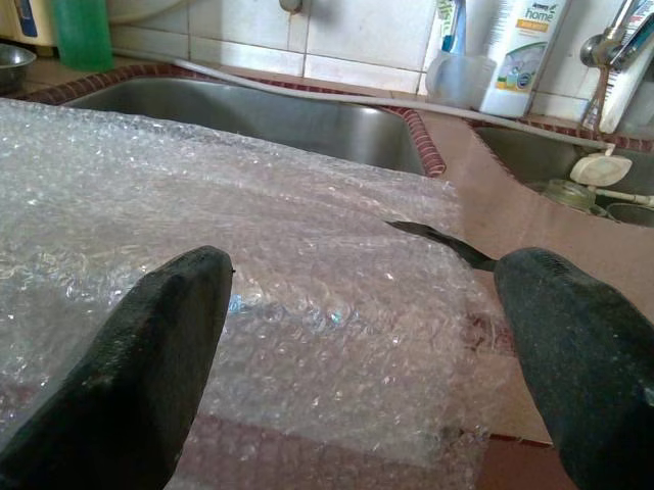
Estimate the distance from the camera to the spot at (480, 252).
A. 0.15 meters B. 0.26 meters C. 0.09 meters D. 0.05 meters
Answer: B. 0.26 meters
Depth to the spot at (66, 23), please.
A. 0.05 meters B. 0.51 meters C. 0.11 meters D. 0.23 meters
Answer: B. 0.51 meters
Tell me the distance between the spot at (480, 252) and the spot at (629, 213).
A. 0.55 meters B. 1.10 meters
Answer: A. 0.55 meters
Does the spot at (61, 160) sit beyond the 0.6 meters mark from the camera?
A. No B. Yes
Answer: A. No
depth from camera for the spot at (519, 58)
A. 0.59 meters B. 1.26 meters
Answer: A. 0.59 meters
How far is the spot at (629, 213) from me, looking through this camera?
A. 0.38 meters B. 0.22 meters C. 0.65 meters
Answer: C. 0.65 meters
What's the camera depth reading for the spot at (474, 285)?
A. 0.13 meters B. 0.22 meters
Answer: B. 0.22 meters
